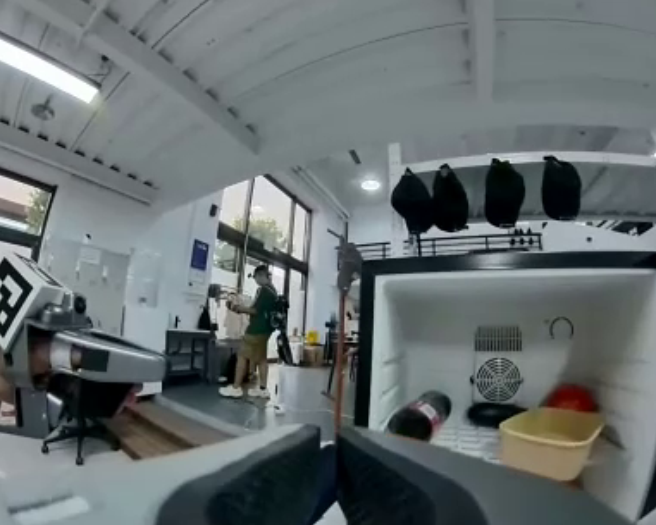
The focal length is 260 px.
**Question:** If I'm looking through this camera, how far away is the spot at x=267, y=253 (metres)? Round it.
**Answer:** Approximately 5.8 m.

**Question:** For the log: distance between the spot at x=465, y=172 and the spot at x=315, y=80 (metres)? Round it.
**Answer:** Approximately 1.4 m.

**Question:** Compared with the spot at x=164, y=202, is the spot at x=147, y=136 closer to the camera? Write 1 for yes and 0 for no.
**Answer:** 1

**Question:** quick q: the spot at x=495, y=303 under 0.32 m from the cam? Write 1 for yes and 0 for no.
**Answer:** 0

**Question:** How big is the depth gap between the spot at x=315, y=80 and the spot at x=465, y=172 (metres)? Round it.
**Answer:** Approximately 0.8 m.

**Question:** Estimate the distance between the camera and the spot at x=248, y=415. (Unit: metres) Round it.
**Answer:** Approximately 2.3 m.

